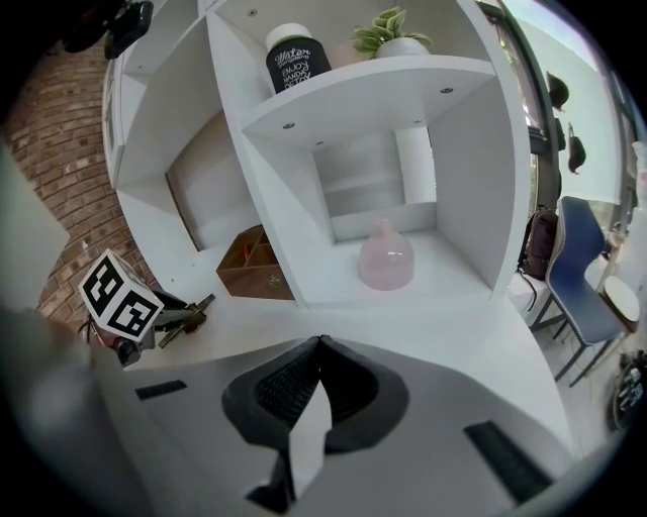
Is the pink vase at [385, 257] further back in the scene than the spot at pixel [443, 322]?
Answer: yes
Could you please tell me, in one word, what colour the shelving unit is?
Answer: White
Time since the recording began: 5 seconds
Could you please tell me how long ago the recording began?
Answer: The recording began 5 seconds ago.
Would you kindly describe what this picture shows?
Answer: A wide-angle view from a gripper shows a white shelving unit holding a black jar with a white lid, a potted plant and a pink vase, with a wooden box and a cube with black-and-white markers to the left and a blue chair to the right.
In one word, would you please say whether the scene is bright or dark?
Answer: Bright
